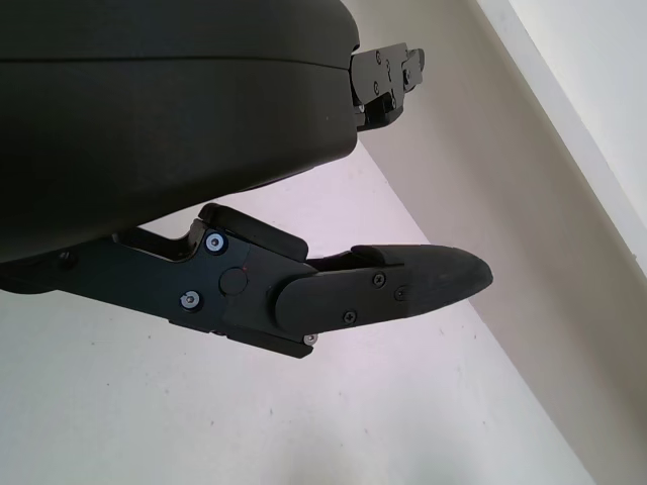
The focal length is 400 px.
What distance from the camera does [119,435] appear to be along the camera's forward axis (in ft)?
0.543

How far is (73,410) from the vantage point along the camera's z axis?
0.157 m

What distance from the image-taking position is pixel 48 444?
0.479 feet

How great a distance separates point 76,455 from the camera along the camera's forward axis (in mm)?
151

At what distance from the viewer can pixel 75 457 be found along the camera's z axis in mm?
150

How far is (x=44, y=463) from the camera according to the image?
0.468ft
